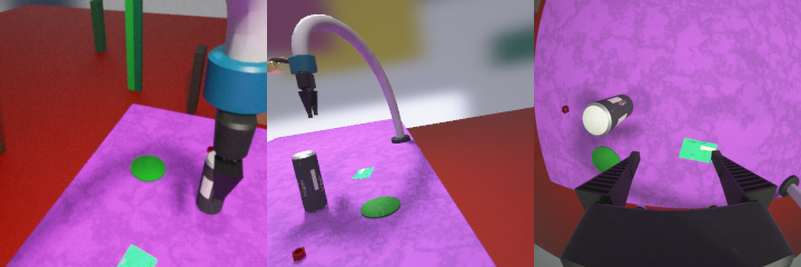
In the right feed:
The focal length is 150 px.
Input: how far away is the spot at pixel <631, 17> from the camera in this shot
I need it in centimeters. Return JSON.
Output: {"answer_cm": 26.0}
Input: Next, the distance between the nut at pixel <564, 109> and the can at pixel <606, 114>. I need it in centimeters. Return JSON.
Output: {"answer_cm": 23.9}
Input: I need to know: is the nut at pixel <564, 109> over 20cm from the camera? Return JSON.
Output: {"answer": true}
Input: In this picture, how far from the camera is the can at pixel <606, 114> (centimeters)? Return JSON.
Output: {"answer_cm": 20.2}
Input: Camera-to-spot at pixel <731, 85> range (centimeters)? Return JSON.
Output: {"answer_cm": 30.4}
Input: please estimate depth for the card at pixel <696, 149>
I need it in centimeters. Return JSON.
Output: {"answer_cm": 36.0}
Input: Report the point-to-point distance between the card at pixel <696, 149> and the coaster at pixel <604, 158>. I need it in centimeters. Return JSON.
Output: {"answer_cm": 24.2}
